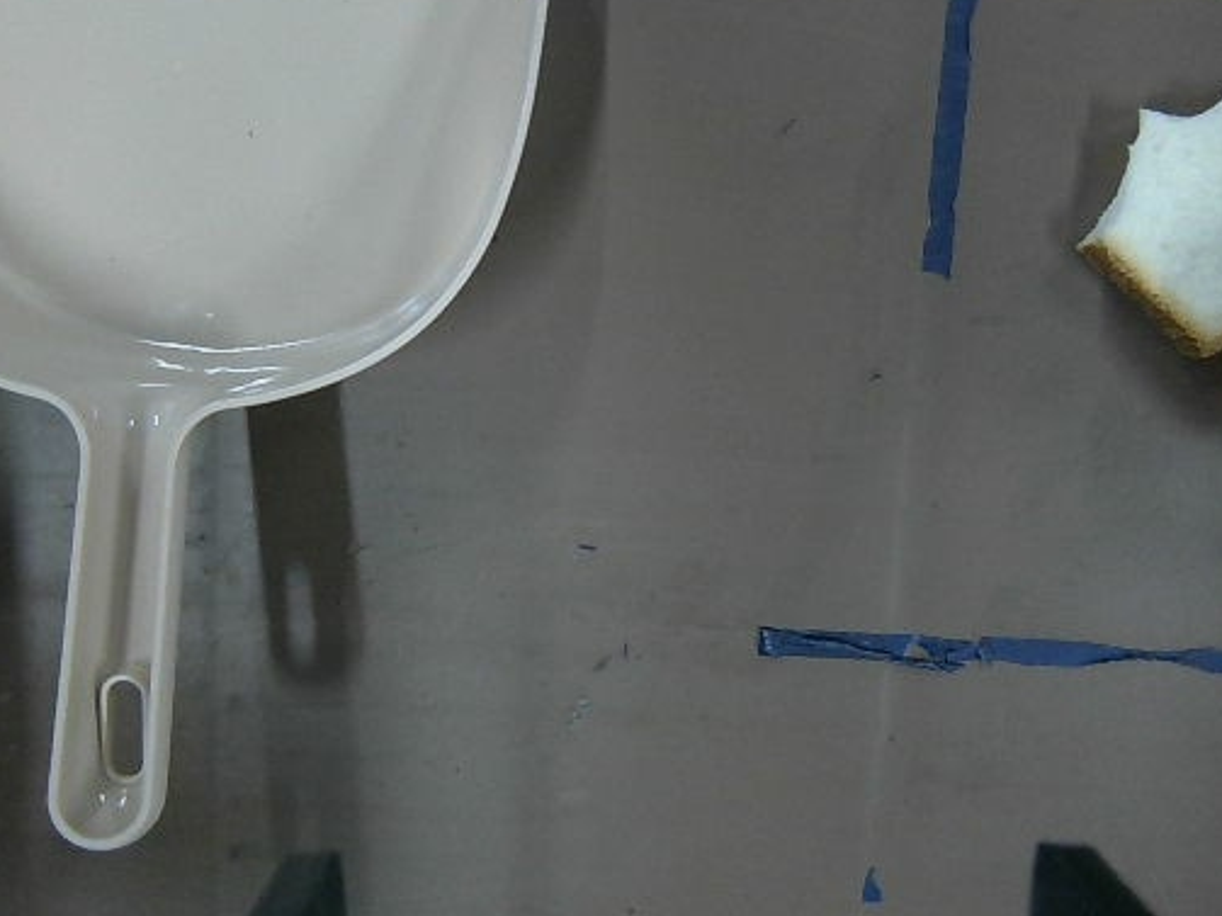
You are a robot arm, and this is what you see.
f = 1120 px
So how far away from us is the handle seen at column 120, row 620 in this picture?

330 millimetres

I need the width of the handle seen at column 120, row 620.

30 millimetres

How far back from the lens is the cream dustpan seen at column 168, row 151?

382 millimetres

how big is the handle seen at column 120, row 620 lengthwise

130 millimetres

